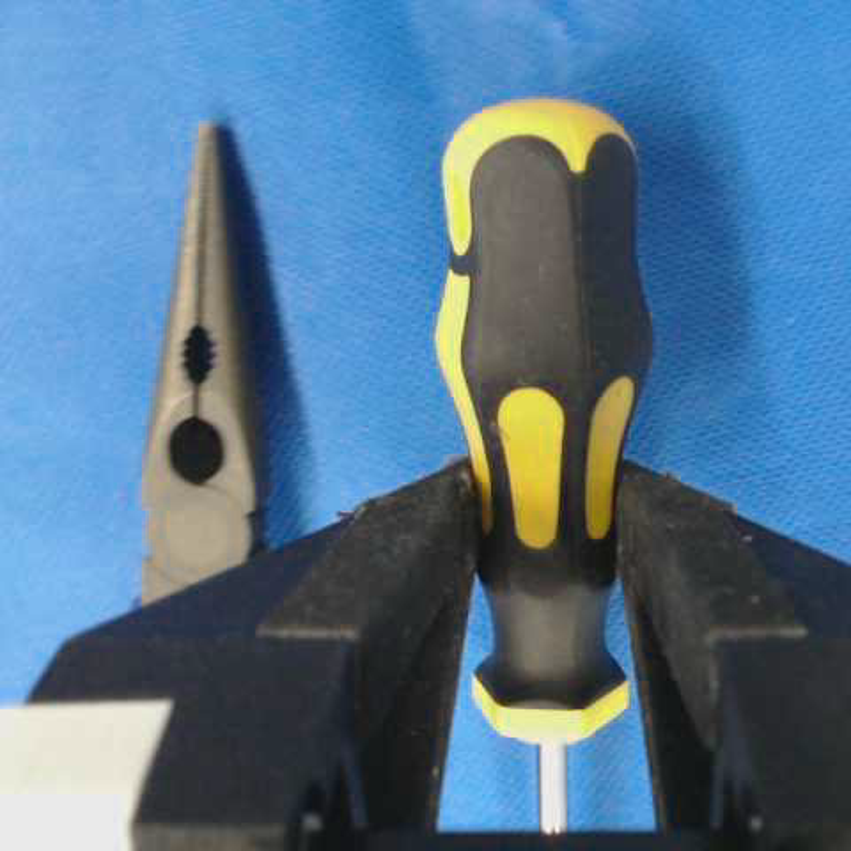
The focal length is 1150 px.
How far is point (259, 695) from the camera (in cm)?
8.0
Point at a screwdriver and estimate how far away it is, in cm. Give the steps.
Position in the image: (541, 337)
Endpoints: (522, 102), (578, 739)
Apparent size = sqrt((578 - 522)^2 + (739 - 102)^2) = 639 px
Actual size ≈ 7.7 cm
Distance = focal length * actual size / apparent size = 1150 * 7.7 / 639 = 13.9 cm
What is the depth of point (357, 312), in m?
0.177
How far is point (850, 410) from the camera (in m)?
0.173
